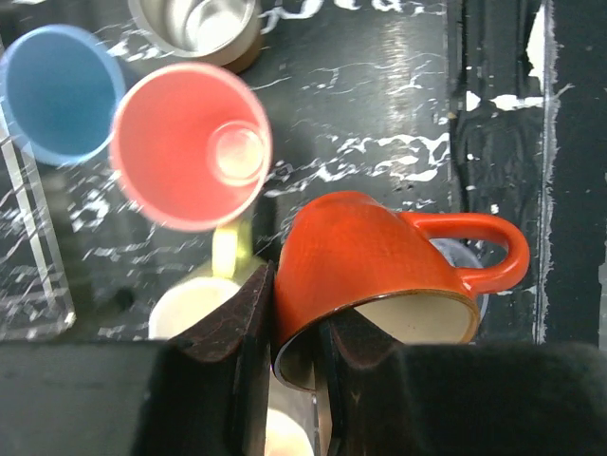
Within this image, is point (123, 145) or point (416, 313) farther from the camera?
point (123, 145)

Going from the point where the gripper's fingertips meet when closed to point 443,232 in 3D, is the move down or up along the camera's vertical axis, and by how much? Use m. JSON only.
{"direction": "up", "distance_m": 0.018}

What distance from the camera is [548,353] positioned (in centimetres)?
3.4

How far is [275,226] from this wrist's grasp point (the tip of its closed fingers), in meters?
0.19

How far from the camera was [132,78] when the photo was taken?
0.805 feet

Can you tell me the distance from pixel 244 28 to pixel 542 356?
0.842ft

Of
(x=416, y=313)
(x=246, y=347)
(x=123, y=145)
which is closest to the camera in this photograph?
(x=246, y=347)

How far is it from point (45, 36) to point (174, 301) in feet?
0.57

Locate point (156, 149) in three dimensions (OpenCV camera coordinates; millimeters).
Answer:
(-90, -52, 236)

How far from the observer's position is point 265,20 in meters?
0.30

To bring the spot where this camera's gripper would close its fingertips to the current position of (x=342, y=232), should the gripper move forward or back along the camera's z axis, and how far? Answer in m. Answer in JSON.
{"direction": "back", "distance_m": 0.038}

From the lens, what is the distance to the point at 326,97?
313 mm

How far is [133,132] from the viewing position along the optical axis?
0.21 m

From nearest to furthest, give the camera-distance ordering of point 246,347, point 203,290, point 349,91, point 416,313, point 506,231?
point 246,347 → point 506,231 → point 416,313 → point 203,290 → point 349,91

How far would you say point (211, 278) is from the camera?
0.757ft

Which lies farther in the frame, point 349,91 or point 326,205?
point 349,91

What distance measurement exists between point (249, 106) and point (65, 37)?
0.12 m

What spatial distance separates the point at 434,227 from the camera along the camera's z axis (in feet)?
0.39

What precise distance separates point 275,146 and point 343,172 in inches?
2.49

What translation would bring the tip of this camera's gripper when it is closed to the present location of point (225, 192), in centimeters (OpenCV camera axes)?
(-4.9, -4.6, 11.7)

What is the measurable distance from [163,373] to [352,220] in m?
0.09

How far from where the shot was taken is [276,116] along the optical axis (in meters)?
0.32

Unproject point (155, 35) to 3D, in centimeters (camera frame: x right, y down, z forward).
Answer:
(-9.1, -12.5, 23.7)

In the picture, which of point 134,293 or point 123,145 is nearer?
point 123,145

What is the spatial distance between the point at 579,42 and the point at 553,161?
0.09m

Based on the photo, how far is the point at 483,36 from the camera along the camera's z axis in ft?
0.98

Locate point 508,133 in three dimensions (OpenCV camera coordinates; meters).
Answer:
(0.180, -0.082, 0.312)
